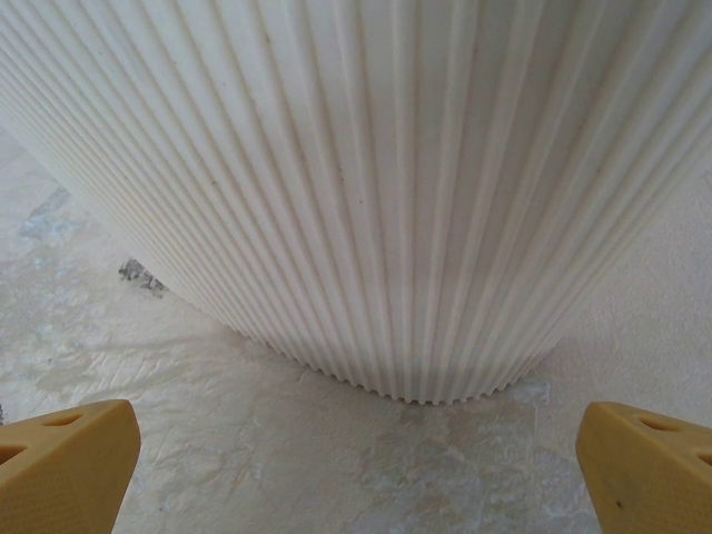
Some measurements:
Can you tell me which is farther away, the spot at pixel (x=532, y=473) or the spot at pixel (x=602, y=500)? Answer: spot at pixel (x=532, y=473)
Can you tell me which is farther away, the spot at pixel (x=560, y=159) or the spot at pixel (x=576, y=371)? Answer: spot at pixel (x=576, y=371)
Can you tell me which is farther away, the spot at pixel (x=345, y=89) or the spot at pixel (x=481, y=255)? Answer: spot at pixel (x=481, y=255)
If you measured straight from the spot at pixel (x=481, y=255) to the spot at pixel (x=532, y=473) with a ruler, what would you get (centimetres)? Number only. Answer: 8.9
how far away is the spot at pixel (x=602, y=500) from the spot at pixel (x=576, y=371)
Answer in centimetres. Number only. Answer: 7.3
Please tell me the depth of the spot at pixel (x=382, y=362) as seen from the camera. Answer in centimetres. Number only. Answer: 13.0
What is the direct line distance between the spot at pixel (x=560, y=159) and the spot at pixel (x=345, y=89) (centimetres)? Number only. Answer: 3.4
